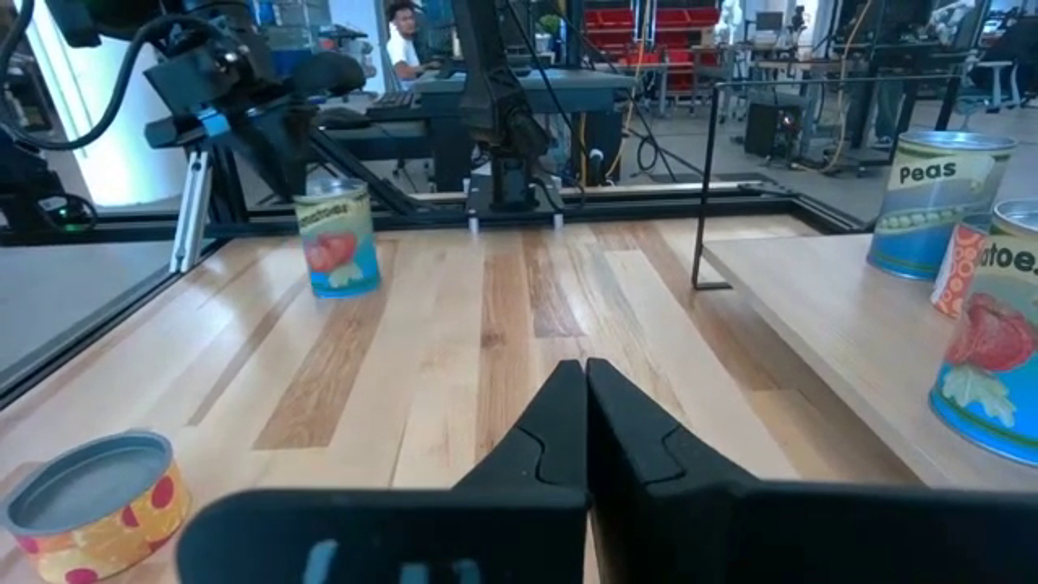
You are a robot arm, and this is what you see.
Operator: Suppose a lens blur is added that grows stronger with distance from the camera. Which of the orange patterned can located at [94, 511] or the blue-labelled can located at [949, 163] would be less blurred?
Robot: the orange patterned can
Operator: Which of the orange patterned can located at [94, 511] or the small can located at [333, 208] could the wrist camera touch with a longer straight move?
Robot: the small can
Operator: Viewing this photo on a small screen that starts at the top and scrolls down, which of the orange patterned can located at [94, 511] or the blue-labelled can located at [949, 163] comes into view first?
Robot: the blue-labelled can
Operator: Moving the center of a region of interest from the blue-labelled can located at [949, 163] over to the small can located at [333, 208], is the horizontal move to the left or right?
Robot: left
Operator: Would the centre of the photo get closer to the blue-labelled can located at [949, 163] if the blue-labelled can located at [949, 163] were nudged slightly leftward?
Robot: yes
Operator: Which way should the camera pan to push the small can located at [333, 208] out of the frame as quickly as possible: right or left?
Robot: right
